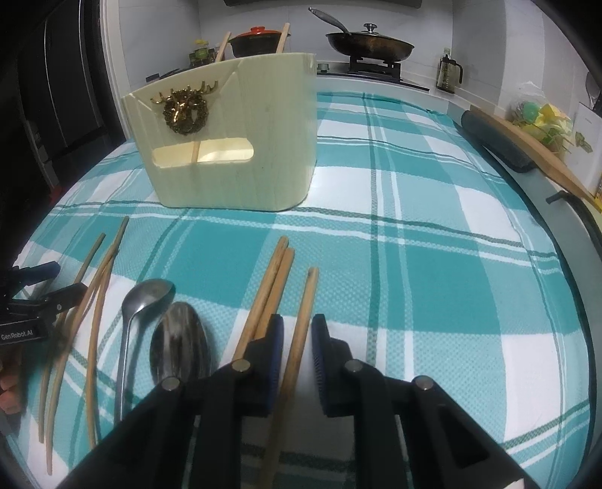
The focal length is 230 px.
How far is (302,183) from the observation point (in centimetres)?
18.2

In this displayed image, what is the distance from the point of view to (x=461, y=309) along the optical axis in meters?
0.122

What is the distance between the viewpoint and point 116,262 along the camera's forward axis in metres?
0.160

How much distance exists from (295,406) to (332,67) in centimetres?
120.4

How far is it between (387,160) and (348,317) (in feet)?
0.673

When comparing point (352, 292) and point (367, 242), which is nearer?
point (352, 292)

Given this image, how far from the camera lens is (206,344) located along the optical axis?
104mm

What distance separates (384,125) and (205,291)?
38.3 cm

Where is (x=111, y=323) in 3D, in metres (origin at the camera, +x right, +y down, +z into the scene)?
(-0.135, 0.046, 0.123)

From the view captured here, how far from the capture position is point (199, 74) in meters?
0.100

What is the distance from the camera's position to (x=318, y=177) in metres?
0.218

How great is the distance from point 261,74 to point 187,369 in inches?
6.47

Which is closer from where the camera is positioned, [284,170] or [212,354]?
[212,354]

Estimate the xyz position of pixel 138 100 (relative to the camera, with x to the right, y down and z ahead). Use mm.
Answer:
(-122, -122, 113)

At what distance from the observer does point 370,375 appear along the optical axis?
0.221 ft

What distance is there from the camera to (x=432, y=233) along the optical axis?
165 mm

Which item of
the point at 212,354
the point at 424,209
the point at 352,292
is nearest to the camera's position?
the point at 212,354

